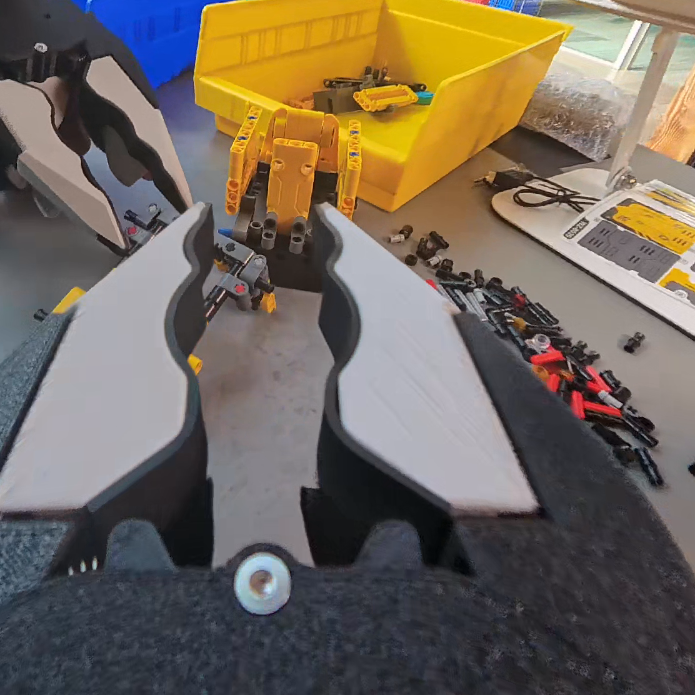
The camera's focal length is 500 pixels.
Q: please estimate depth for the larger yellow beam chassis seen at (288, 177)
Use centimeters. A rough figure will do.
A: 26 centimeters
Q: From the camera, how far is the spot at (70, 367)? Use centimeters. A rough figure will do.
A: 8 centimeters
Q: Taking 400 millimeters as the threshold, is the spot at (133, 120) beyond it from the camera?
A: no
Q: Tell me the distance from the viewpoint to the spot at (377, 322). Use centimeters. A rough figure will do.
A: 9 centimeters
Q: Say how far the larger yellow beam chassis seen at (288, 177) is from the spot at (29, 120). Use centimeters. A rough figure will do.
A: 13 centimeters
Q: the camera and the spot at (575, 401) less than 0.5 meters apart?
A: yes
